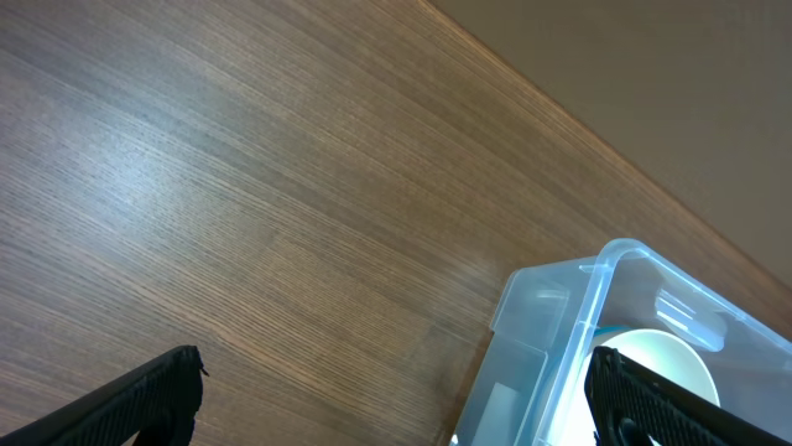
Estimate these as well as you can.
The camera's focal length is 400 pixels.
**Question:** Give me the side offset to the container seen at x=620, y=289, measured from the fingertips. (in cm) Roughly is fine.
**Answer:** 19 cm to the right.

**Question:** How far does the arm still need to advance before the fingertips are even with the container in cm? Roughly is fine.
**Answer:** About 21 cm.

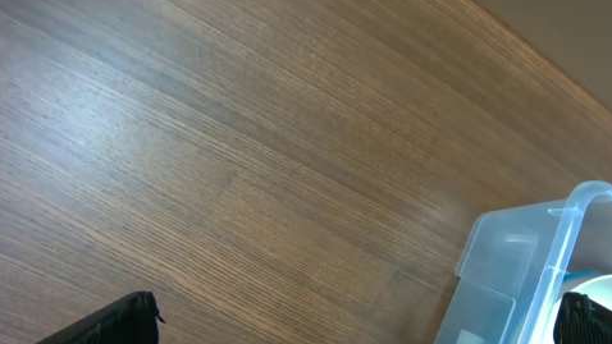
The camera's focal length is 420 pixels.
**Question:** Give me the side offset to the container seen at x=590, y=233, measured from the fingertips. (in cm) Roughly is fine.
**Answer:** 19 cm to the right.

**Question:** How far does the arm still need to advance before the fingertips are even with the container in cm? Roughly is fine.
**Answer:** About 21 cm.

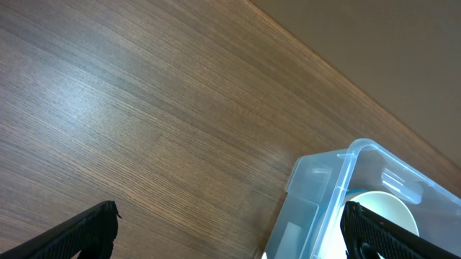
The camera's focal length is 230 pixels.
**Question:** Give me the side offset to the container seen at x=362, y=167, measured from the fingertips. (in cm) Roughly is fine.
**Answer:** 19 cm to the right.

**Question:** How far does the arm still need to advance before the fingertips are even with the container in cm? Roughly is fine.
**Answer:** About 21 cm.

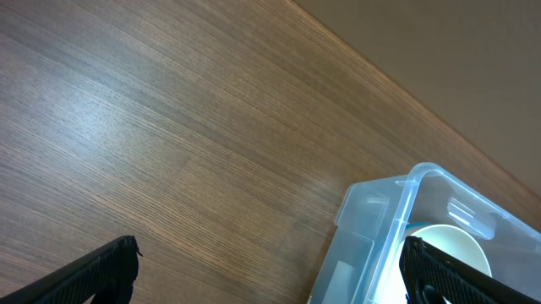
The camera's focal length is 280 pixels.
**Question:** Give me the side offset to the container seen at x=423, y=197, measured from the fingertips. (in cm) Roughly is fine.
**Answer:** 19 cm to the right.

**Question:** How far does the arm still need to advance before the fingertips are even with the container in cm? Roughly is fine.
**Answer:** About 21 cm.

